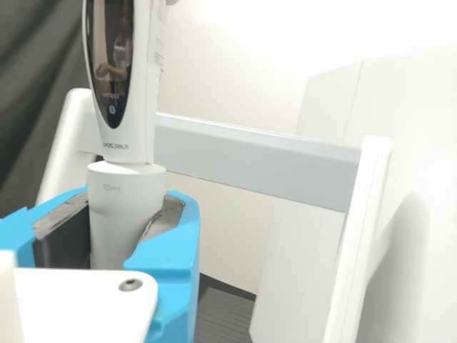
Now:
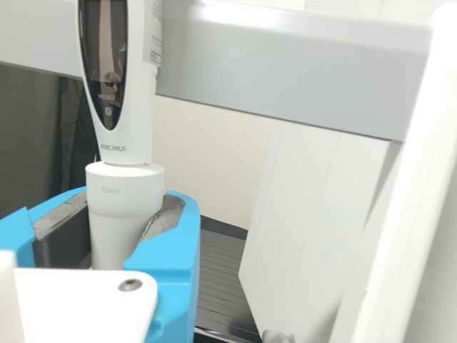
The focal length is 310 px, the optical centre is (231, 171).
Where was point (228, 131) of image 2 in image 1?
[241, 198]
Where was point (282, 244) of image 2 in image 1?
[285, 295]
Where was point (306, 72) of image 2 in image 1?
[290, 166]
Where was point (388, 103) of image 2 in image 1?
[338, 186]
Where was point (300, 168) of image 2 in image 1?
[298, 230]
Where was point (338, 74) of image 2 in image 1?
[308, 168]
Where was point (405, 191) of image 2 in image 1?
[350, 239]
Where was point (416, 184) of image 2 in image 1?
[356, 235]
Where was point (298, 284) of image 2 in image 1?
[297, 327]
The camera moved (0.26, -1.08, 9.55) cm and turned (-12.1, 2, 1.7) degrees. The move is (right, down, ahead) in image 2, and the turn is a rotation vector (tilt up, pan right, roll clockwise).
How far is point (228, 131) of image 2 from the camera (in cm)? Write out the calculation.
Same point in image 1: (241, 198)
Lens distortion: small
With the camera's turn undone = (241, 198) rotated by (12.1, -2, -1.7) degrees = (230, 132)
Shift in x = 230 - 228 = 2 px, too small to triangulate
Depth by eye ≈ 101.3 cm
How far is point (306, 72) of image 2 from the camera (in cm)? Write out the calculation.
Same point in image 1: (290, 166)
Lens distortion: small
With the camera's turn undone = (290, 166) rotated by (12.1, -2, -1.7) degrees = (279, 98)
Shift in x = 279 - 306 = -27 px
Pixels from centre = 279 - 231 = 48 px
Depth = (focal length * move right - pixels from centre * move ahead) / shift = (310 * 0.26 - 48 * 9.55) / (-27) = (80.6 - 458.4) / (-27) = -377.8 / (-27) = 14.0 cm
